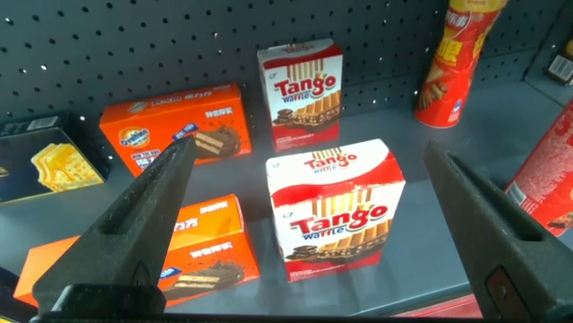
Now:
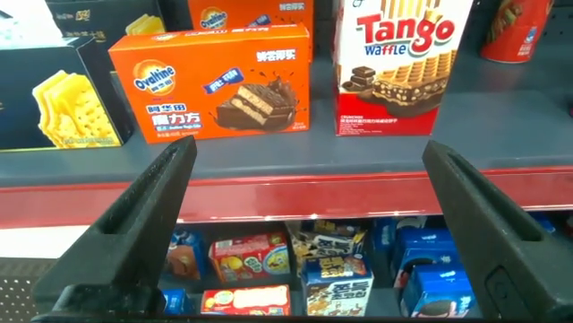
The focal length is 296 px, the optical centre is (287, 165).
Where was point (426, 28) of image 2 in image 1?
[360, 213]
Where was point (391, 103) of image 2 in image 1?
[336, 257]
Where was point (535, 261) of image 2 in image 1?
on the gripper
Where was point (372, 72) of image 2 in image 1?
[314, 246]
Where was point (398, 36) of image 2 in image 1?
[334, 223]
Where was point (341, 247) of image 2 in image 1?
hidden
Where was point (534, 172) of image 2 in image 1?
[470, 297]
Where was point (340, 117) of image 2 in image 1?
[289, 272]
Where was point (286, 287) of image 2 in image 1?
out of view
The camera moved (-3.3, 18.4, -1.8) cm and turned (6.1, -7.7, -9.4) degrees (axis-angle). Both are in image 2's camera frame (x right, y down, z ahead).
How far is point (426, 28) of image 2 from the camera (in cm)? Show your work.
Match in image 1: (360, 213)
Lens distortion: small
Without the rotation = (360, 213) rotated by (-6.1, 7.7, 9.4) degrees = (394, 264)
Shift in y = 264 - 28 = 236 px
Pixels from centre = 264 - 165 = 99 px
Depth = (focal length × move down - pixels from centre × move ahead) / shift = (296 × 18.4 - 99 × (-1.8)) / 236 = (5446.4 - (-178.2)) / 236 = 5624.6 / 236 = 23.8 cm
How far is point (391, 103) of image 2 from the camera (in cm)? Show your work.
Match in image 1: (336, 257)
Lens distortion: small
Without the rotation = (336, 257) rotated by (-6.1, 7.7, 9.4) degrees = (361, 307)
Shift in y = 307 - 103 = 204 px
Pixels from centre = 307 - 165 = 142 px
Depth = (focal length × move down - pixels from centre × move ahead) / shift = (296 × 18.4 - 142 × (-1.8)) / 204 = (5446.4 - (-255.6)) / 204 = 5702 / 204 = 28.0 cm
